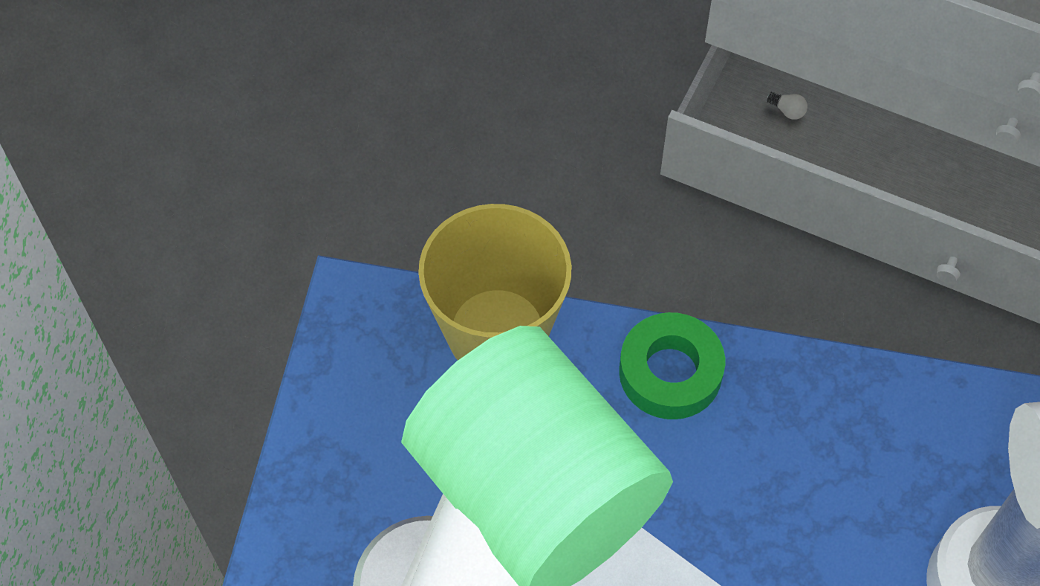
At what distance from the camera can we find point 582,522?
0.490m

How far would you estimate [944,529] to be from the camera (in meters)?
0.934

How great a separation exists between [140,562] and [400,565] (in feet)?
2.265

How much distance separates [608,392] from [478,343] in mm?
101

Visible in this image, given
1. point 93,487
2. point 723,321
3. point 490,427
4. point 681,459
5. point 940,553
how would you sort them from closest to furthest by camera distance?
point 490,427
point 940,553
point 681,459
point 93,487
point 723,321

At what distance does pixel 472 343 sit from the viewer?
921 mm

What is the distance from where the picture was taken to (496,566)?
1.689ft

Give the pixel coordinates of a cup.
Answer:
[493, 274]

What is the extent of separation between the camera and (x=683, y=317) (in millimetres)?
980

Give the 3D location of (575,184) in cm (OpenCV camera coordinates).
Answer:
(7.1, -13.9, 205.9)

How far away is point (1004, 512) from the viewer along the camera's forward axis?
32.24 inches

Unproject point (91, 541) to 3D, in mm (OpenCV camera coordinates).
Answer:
(-346, 200, 1289)

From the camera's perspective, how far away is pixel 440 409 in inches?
20.18

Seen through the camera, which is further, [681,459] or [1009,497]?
[681,459]

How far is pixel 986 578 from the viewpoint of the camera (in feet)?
2.836

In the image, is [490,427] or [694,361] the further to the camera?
[694,361]

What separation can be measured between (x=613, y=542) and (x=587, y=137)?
158.7cm

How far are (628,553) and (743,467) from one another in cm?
8.9
